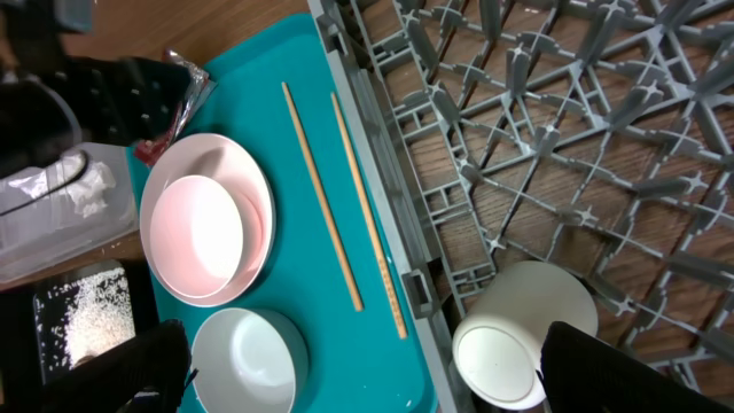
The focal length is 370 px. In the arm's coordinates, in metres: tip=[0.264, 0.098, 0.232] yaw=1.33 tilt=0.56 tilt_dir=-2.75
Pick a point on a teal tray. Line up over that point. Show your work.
Teal tray: pixel (368, 373)
Spot straight below the gripper: (460, 251)
Offset right in the image ≈ -0.082 m
Offset up in the image ≈ -0.118 m
Image right, in the arm's axes = (cos(yaw), sin(yaw)) = (cos(1.33), sin(1.33)) = (0.238, 0.971)
Image up, in the arm's axes = (-sin(yaw), cos(yaw)) = (-0.971, 0.238)
Move = offset right × image right + offset up × image up = -0.082 × (0.238, 0.971) + (-0.118) × (-0.971, 0.238) = (0.095, -0.108) m
Goal = tip + move = (0.264, 0.098) + (0.095, -0.108) = (0.359, -0.010) m
Distance to move = √(0.095² + (-0.108)²) = 0.144 m
Lined up to begin with (within 0.02 m)? 0.144 ≥ 0.02, so no
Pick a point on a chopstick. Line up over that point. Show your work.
Chopstick: pixel (287, 92)
Spot straight below the gripper: (460, 251)
Offset right in the image ≈ -0.174 m
Offset up in the image ≈ 0.155 m
Image right, in the arm's axes = (cos(yaw), sin(yaw)) = (cos(1.33), sin(1.33)) = (0.238, 0.971)
Image up, in the arm's axes = (-sin(yaw), cos(yaw)) = (-0.971, 0.238)
Move = offset right × image right + offset up × image up = -0.174 × (0.238, 0.971) + 0.155 × (-0.971, 0.238) = (-0.192, -0.132) m
Goal = tip + move = (0.264, 0.098) + (-0.192, -0.132) = (0.072, -0.034) m
Distance to move = √((-0.192)² + (-0.132)²) = 0.233 m
Lined up to begin with (within 0.02 m)? 0.233 ≥ 0.02, so no
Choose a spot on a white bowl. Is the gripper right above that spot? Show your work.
White bowl: pixel (250, 356)
Spot straight below the gripper: (460, 251)
Offset right in the image ≈ -0.215 m
Offset up in the image ≈ -0.122 m
Image right, in the arm's axes = (cos(yaw), sin(yaw)) = (cos(1.33), sin(1.33)) = (0.238, 0.971)
Image up, in the arm's axes = (-sin(yaw), cos(yaw)) = (-0.971, 0.238)
Move = offset right × image right + offset up × image up = -0.215 × (0.238, 0.971) + (-0.122) × (-0.971, 0.238) = (0.067, -0.238) m
Goal = tip + move = (0.264, 0.098) + (0.067, -0.238) = (0.331, -0.140) m
Distance to move = √(0.067² + (-0.238)²) = 0.247 m
Lined up (within 0.02 m)? 0.247 ≥ 0.02, so no
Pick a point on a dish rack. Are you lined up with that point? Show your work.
Dish rack: pixel (518, 68)
Spot straight below the gripper: (460, 251)
Offset right in the image ≈ 0.043 m
Offset up in the image ≈ 0.125 m
Image right, in the arm's axes = (cos(yaw), sin(yaw)) = (cos(1.33), sin(1.33)) = (0.238, 0.971)
Image up, in the arm's axes = (-sin(yaw), cos(yaw)) = (-0.971, 0.238)
Move = offset right × image right + offset up × image up = 0.043 × (0.238, 0.971) + 0.125 × (-0.971, 0.238) = (-0.111, 0.072) m
Goal = tip + move = (0.264, 0.098) + (-0.111, 0.072) = (0.153, 0.170) m
Distance to move = √((-0.111)² + 0.072²) = 0.132 m
Lined up (within 0.02 m)? 0.132 ≥ 0.02, so no
